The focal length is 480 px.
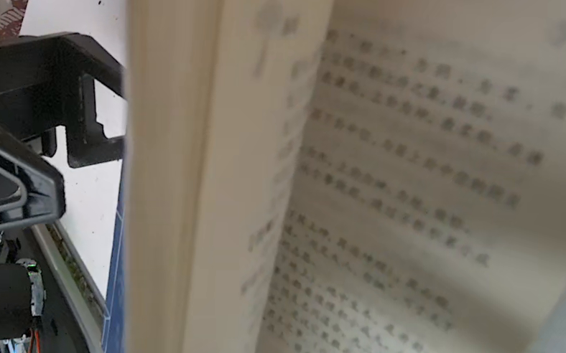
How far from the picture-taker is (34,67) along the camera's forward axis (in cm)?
20.9

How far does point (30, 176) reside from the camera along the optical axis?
140 mm

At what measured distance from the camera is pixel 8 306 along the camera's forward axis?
370mm

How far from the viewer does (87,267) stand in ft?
1.21

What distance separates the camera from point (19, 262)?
414 mm

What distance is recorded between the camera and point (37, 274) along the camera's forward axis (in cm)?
39.8
